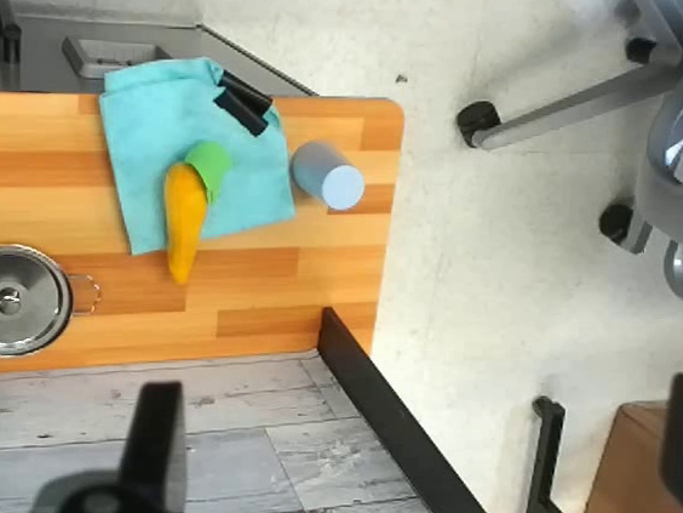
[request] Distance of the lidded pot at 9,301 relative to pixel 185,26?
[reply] 62.8 centimeters
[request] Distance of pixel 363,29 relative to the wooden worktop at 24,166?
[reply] 71.2 centimeters
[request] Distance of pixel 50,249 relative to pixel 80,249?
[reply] 2.4 centimeters
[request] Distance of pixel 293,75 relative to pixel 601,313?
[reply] 72.7 centimeters
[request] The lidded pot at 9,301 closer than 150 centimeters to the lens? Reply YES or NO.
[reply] YES
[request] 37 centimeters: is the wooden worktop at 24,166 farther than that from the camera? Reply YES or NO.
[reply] YES
